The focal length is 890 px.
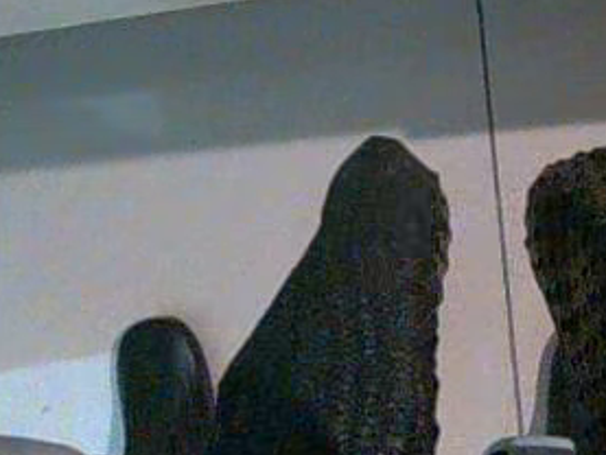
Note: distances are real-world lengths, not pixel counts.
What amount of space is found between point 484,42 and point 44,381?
1.388 ft

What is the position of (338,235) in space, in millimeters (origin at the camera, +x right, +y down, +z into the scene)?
(3, 1, 78)

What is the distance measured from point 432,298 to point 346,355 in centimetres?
1.1

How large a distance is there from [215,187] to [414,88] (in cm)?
17.0

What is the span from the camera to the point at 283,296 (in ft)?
0.243

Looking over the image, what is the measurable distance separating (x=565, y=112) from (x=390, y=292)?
1.879 ft

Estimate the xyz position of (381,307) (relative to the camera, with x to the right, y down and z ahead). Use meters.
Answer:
(0.006, 0.006, 0.069)

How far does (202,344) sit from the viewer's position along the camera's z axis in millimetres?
687

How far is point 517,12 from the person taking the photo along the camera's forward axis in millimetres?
619

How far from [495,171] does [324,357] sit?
573 millimetres

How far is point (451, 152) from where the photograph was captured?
0.631 m

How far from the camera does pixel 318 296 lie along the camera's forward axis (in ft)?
0.233

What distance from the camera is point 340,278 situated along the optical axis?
2.85 inches

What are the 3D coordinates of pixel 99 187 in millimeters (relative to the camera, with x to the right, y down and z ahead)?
(-157, -34, 719)

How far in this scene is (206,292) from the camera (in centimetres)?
68.8

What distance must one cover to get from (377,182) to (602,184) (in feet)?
0.073

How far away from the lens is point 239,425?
0.067 meters

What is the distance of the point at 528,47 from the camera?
0.616 meters
